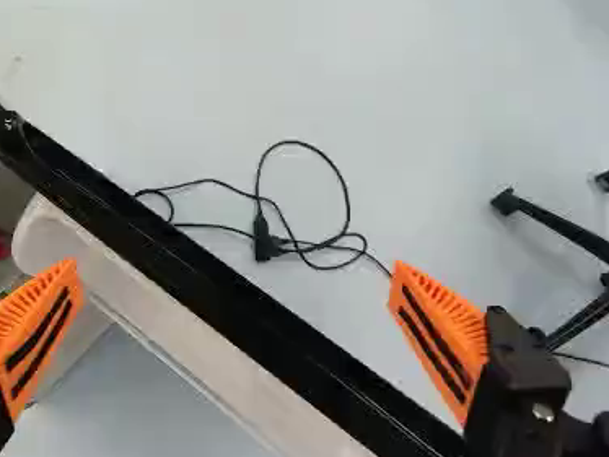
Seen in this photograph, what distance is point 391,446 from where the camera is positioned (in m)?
0.259

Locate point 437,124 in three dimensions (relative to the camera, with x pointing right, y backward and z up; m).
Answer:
(0.410, -1.287, 0.332)

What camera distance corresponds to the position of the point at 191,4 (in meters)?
1.285

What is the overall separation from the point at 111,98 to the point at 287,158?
0.610m

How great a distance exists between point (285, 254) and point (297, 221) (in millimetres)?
101

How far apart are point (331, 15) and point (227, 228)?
0.859m

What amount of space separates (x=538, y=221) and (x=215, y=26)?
1182 millimetres

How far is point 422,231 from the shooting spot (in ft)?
3.899

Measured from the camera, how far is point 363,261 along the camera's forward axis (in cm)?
114.1

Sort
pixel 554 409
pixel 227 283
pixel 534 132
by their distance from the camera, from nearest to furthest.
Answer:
pixel 554 409, pixel 227 283, pixel 534 132

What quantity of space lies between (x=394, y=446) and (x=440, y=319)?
0.144 metres

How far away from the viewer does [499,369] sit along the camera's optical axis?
130 millimetres

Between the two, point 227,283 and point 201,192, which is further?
point 201,192

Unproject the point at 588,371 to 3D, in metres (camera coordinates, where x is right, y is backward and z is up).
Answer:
(0.706, -1.158, -0.355)

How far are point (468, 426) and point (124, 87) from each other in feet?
4.331

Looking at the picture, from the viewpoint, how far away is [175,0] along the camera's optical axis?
128.0cm

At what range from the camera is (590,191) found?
1.302 metres

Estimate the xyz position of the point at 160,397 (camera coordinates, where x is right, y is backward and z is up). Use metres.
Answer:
(-0.354, -0.954, -0.414)

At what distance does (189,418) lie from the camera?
0.956 meters

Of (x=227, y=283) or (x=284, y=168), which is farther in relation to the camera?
(x=284, y=168)

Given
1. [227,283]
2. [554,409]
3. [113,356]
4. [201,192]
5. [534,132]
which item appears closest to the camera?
[554,409]

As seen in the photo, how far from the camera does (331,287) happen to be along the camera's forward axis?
110.8 cm

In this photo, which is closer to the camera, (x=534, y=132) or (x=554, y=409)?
(x=554, y=409)
